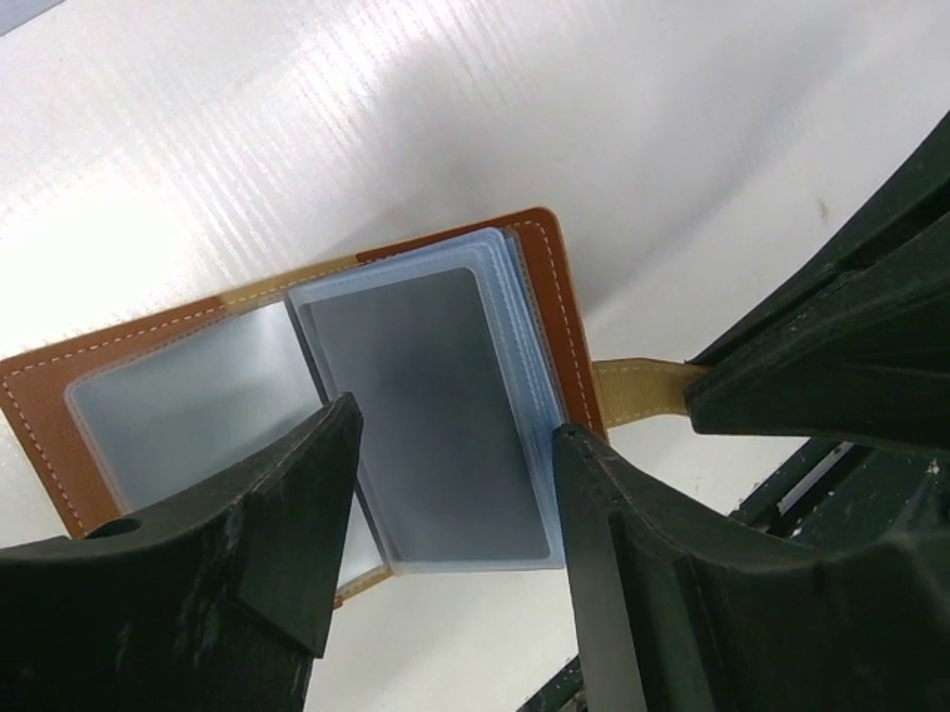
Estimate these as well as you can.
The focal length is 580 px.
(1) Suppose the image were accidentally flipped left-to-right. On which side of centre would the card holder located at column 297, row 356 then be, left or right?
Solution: Right.
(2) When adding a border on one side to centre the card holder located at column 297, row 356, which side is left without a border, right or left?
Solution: Right.
